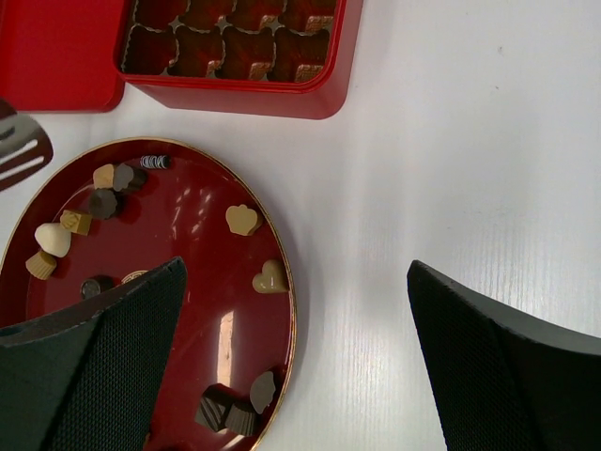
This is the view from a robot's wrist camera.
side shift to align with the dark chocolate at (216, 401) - Left by 0.064 m.
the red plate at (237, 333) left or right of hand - Left.
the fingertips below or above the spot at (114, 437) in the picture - Above.
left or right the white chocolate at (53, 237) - Left.
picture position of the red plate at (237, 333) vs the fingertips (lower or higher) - Lower.
